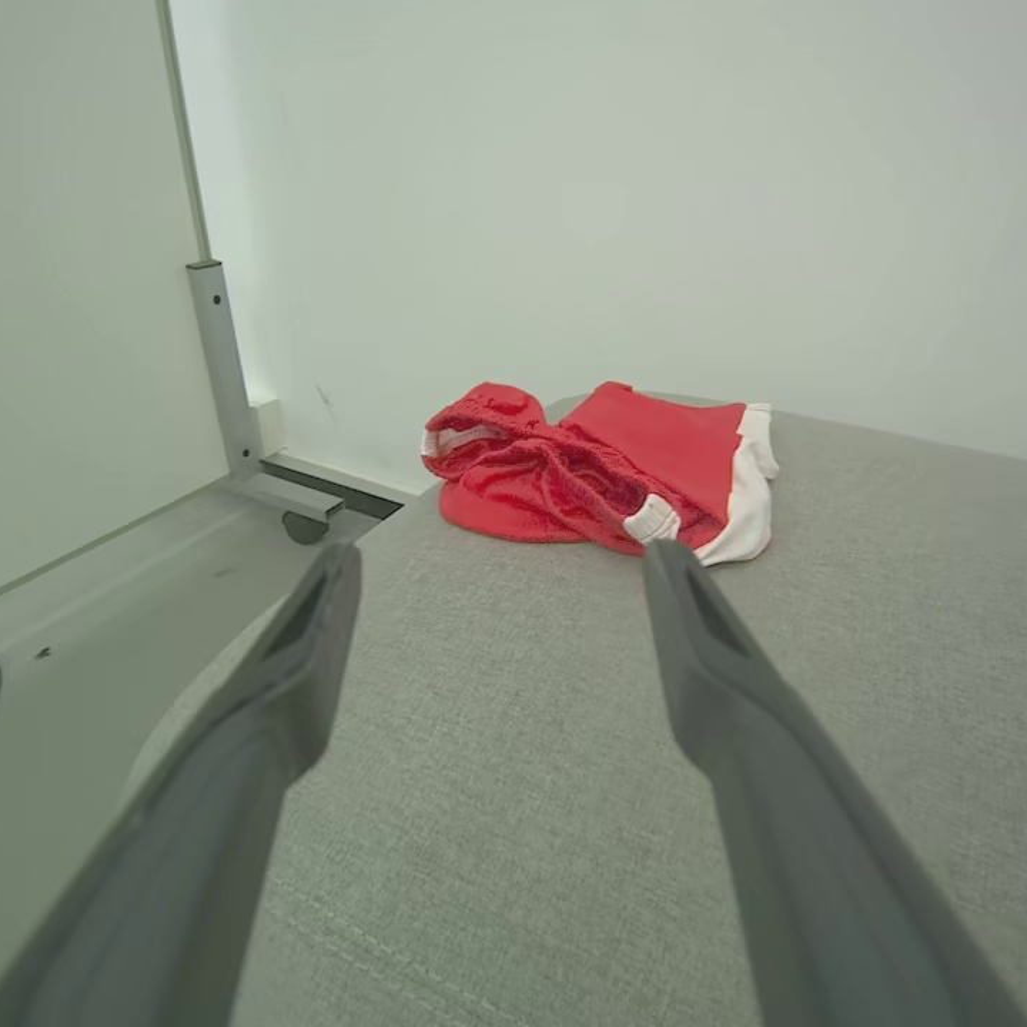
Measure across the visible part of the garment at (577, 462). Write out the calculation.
Actual span ≈ 20.4 cm
Opposite edges: (424, 444), (770, 486)
Span in the image = √((770 - 424)² + (486 - 444)²) = 349 px
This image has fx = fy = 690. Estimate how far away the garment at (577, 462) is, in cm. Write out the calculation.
Depth = focal length · actual span / span in the image = 690 · 20.4 / 349 = 40.3 cm
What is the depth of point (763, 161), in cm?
61.2
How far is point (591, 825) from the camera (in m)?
0.238
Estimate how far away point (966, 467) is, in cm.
42.6
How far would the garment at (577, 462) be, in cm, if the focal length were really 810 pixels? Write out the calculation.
Depth = focal length · actual span / span in the image = 810 · 20.4 / 349 = 47.3 cm
